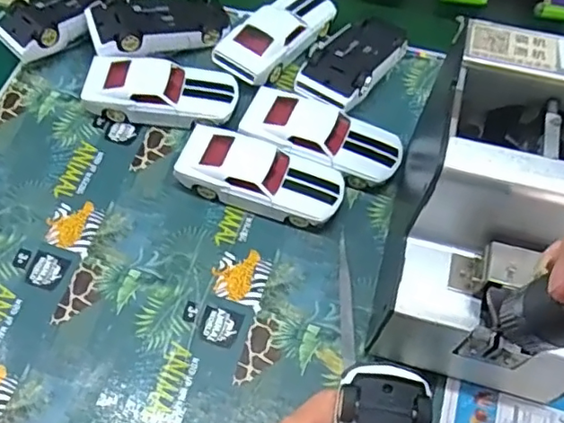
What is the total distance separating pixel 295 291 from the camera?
0.425 metres

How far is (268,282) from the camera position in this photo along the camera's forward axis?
0.427 meters

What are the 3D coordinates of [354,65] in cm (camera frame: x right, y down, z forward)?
(5.7, -11.9, 49.6)

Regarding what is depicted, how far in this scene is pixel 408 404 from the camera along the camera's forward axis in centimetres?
31.6

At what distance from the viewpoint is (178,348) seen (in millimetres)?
392

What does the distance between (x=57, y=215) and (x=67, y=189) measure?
27 millimetres

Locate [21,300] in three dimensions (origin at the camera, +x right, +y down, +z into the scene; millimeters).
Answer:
(-197, 67, 404)

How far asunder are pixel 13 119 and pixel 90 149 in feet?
0.255

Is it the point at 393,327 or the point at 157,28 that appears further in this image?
the point at 157,28

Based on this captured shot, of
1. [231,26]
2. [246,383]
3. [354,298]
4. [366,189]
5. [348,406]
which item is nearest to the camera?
[348,406]

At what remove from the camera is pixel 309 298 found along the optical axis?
0.422 meters

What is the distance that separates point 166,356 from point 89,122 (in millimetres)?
226

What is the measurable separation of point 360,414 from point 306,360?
8.6 centimetres

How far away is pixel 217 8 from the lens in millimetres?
553

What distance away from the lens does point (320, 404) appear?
0.327 m

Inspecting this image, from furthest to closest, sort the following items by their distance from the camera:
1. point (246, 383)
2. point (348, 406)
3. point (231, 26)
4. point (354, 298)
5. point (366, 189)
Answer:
point (231, 26), point (366, 189), point (354, 298), point (246, 383), point (348, 406)

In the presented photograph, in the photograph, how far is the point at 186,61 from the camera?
54.6 cm

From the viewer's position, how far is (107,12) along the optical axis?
1.656ft

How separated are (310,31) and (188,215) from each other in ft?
0.697

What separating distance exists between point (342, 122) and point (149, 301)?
0.691 feet

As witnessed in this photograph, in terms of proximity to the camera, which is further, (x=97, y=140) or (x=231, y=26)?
(x=231, y=26)

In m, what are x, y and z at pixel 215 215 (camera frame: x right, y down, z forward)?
(-0.056, 0.004, 0.455)

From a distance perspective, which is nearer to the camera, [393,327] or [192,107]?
[393,327]
